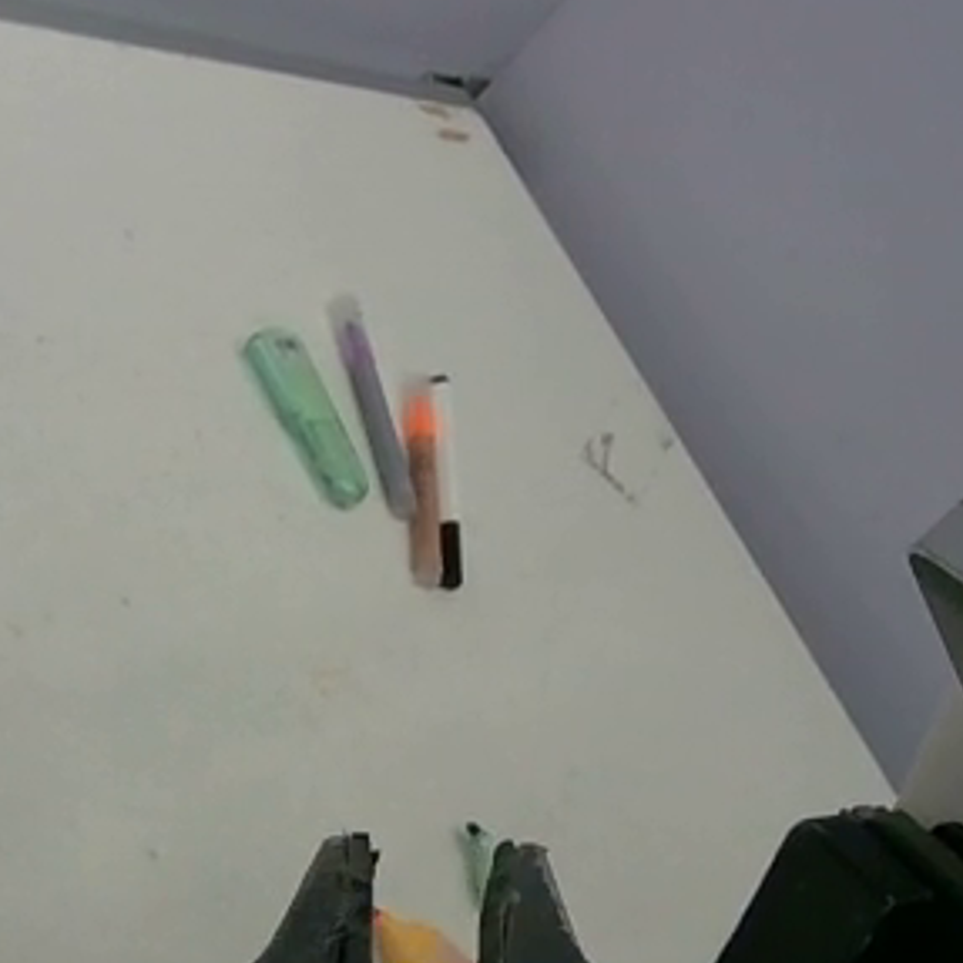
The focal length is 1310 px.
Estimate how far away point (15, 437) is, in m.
0.46
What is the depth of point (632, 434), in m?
0.75
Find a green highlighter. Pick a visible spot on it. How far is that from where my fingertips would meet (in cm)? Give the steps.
Where the fingertips would meet: pixel (465, 864), depth ≈ 14.8 cm
Green highlighter: pixel (290, 377), depth ≈ 56.2 cm
Forward = object depth - fingertip depth = 56.2 - 14.8 = 41.4 cm
Right of the fingertips ≈ -9.8 cm
Down from the fingertips ≈ -14.0 cm
Straight-line distance = √(forward² + right² + down²) = √(41.4² + (-9.8)² + (-14.0)²) = 44.8 cm
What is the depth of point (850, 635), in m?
0.81
